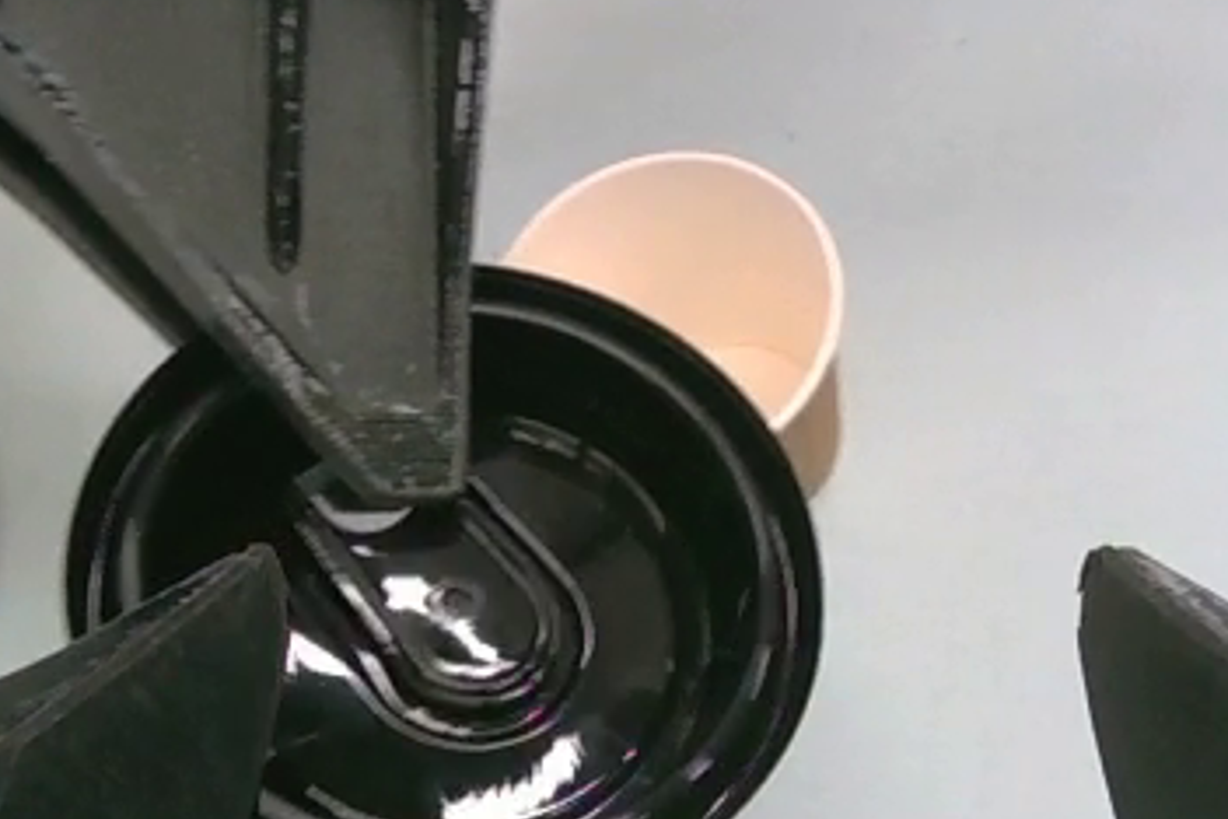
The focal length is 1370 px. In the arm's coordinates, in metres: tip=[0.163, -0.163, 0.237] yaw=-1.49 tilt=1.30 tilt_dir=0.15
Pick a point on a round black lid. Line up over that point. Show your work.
Round black lid: pixel (547, 666)
Spot straight below the gripper: (724, 643)
Error right in the picture ≈ -0.023 m
Error up in the picture ≈ -0.001 m
Picture right, in the arm's axes = (cos(yaw), sin(yaw)) = (cos(-1.49), sin(-1.49)) = (0.081, -0.997)
Picture up, in the arm's axes = (-sin(yaw), cos(yaw)) = (0.997, 0.081)
Move = error right · picture right + error up · picture up = -0.023 · (0.081, -0.997) + (-0.001) · (0.997, 0.081) = (-0.003, 0.023) m
Goal = tip + move = (0.163, -0.163) + (-0.003, 0.023) = (0.160, -0.140) m
Distance to move = √((-0.003)² + 0.023²) = 0.023 m
Lined up to begin with (within 0.02 m)? 0.023 ≥ 0.02, so no
